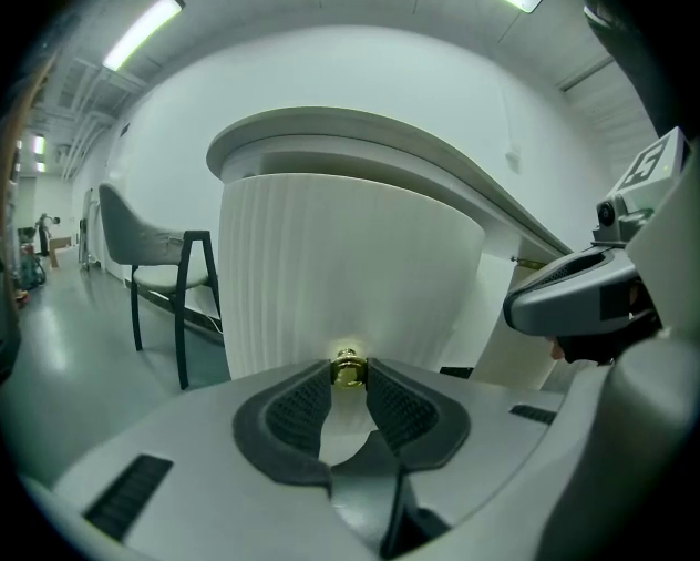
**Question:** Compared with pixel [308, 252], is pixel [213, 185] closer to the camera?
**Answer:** No

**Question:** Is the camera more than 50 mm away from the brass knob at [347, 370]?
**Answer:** Yes

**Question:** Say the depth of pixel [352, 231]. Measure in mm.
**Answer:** Approximately 111 mm

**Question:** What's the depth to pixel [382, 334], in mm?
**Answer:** Approximately 130 mm

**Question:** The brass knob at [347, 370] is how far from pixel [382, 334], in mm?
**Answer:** Approximately 40 mm

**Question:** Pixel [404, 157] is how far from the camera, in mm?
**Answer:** Approximately 121 mm

